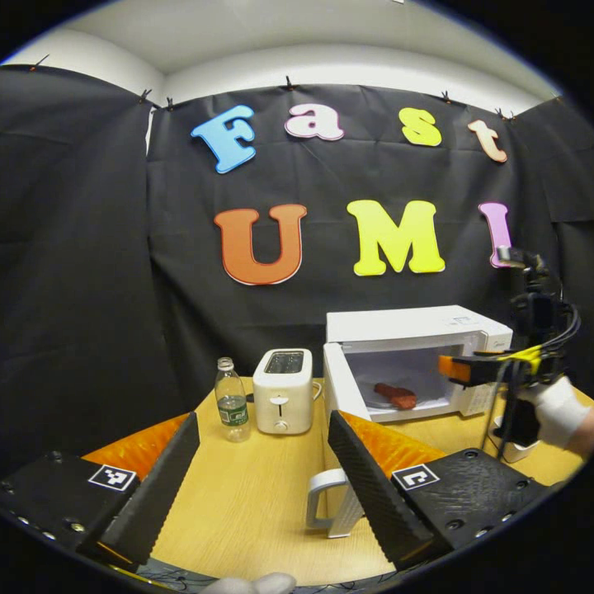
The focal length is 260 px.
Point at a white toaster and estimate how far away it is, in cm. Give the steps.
Position in the image: (283, 390)
Opposite edges: (253, 391), (313, 391)
Size in pixels = 313 - 253 = 60 px
True size: about 11.6 cm
Depth = focal length * true size / size in pixels = 260 * 11.6 / 60 = 50.3 cm
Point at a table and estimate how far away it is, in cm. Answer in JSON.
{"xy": [248, 495], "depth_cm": 32.1}
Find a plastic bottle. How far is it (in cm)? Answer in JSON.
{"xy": [232, 400], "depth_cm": 46.4}
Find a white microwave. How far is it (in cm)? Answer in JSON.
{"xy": [413, 326], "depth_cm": 48.9}
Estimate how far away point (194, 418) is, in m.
0.134
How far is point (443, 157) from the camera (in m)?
0.725
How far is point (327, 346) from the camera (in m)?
0.443
